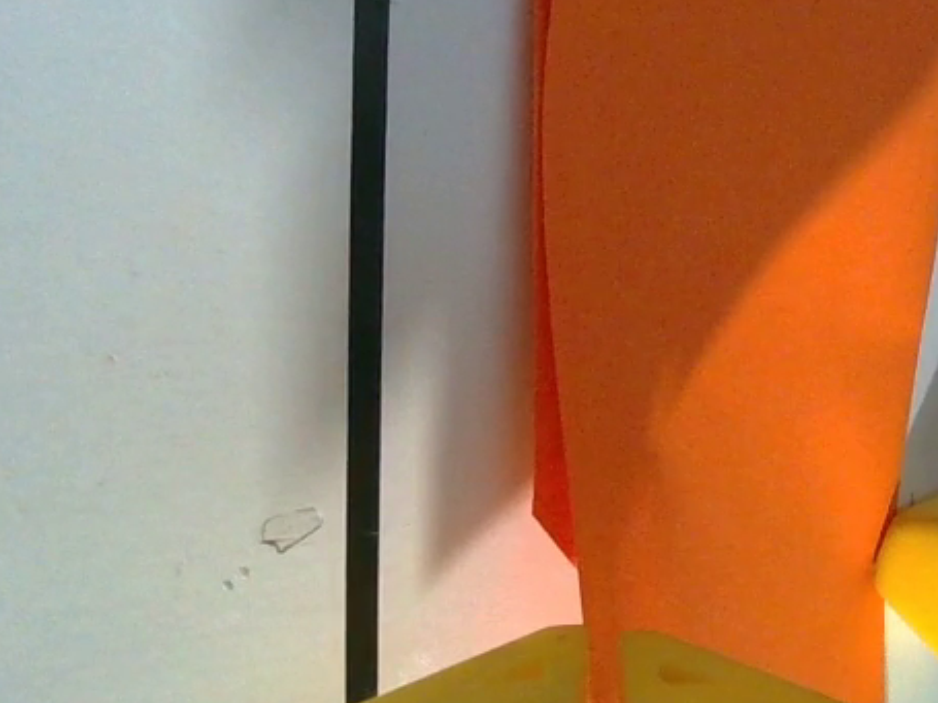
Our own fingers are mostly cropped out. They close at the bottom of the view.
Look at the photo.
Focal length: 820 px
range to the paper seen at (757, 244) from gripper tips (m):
0.07
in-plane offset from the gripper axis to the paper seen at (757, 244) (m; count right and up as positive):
0.02, 0.03
